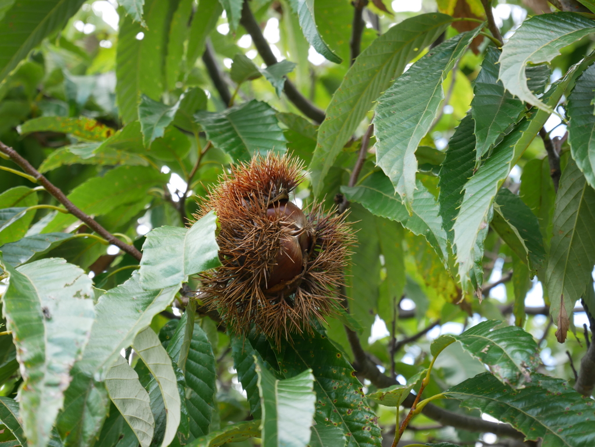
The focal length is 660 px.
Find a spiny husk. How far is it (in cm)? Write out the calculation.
Location: (264, 247)
Edges: (253, 158), (287, 337)
Apparent span = sqrt((287 - 253)^2 + (337 - 158)^2) = 182 px
Real span: about 7.5 cm
Distance = focal length * real span / apparent span = 660 * 7.5 / 182 = 27.2 cm
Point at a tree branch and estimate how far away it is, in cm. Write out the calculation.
Location: (429, 408)
Edges: (349, 344), (522, 437)
Apparent span = sqrt((522 - 349)^2 + (437 - 344)^2) = 196 px
Real span: about 11.6 cm
Distance = focal length * real span / apparent span = 660 * 11.6 / 196 = 39.1 cm
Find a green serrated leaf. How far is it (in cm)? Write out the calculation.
Location: (414, 114)
Edges: (389, 176), (462, 33)
Apparent span = sqrt((462 - 389)^2 + (176 - 33)^2) = 161 px
Real span: about 6.7 cm
Distance = focal length * real span / apparent span = 660 * 6.7 / 161 = 27.5 cm
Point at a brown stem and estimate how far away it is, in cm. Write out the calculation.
Location: (551, 158)
Edges: (542, 127), (556, 192)
Apparent span = sqrt((556 - 542)^2 + (192 - 127)^2) = 66 px
Real span: about 3.4 cm
Distance = focal length * real span / apparent span = 660 * 3.4 / 66 = 34.0 cm
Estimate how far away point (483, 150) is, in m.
0.264
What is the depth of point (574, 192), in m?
0.298
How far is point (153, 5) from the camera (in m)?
0.411
